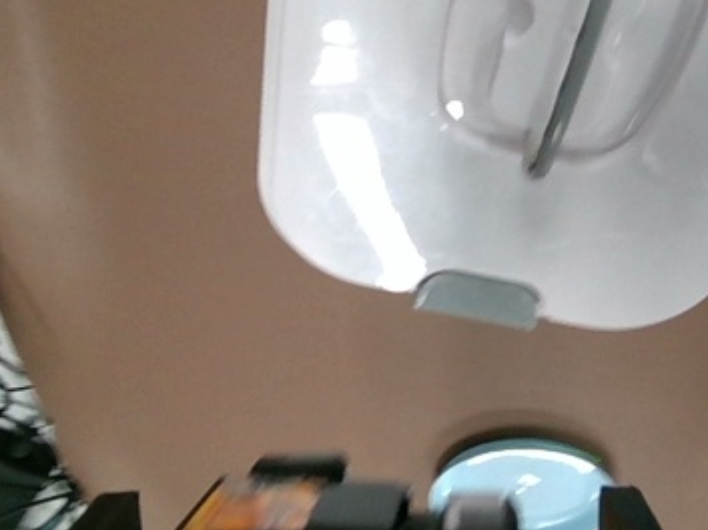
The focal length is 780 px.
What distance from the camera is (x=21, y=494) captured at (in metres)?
0.94

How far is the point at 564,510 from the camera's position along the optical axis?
0.78 metres

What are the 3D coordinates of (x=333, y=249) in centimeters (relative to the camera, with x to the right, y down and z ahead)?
(-0.9, -0.8, 38.9)

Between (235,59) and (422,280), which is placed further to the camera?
(235,59)

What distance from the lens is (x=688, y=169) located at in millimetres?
331

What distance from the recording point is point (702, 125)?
31.6 centimetres

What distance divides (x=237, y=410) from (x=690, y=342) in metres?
0.42

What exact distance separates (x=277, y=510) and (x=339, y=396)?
0.50m

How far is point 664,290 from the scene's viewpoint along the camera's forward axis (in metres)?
0.38

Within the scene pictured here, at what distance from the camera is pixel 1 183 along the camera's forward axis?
2.004ft

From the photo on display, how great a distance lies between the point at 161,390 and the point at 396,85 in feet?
1.70

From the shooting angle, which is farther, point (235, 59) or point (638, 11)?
point (235, 59)

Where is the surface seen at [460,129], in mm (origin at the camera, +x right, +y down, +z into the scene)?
(46, -59, 333)

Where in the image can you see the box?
[578,137]

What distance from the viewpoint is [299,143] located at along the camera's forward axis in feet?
1.15

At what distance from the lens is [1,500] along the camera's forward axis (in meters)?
0.95

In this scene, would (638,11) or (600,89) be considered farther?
(600,89)
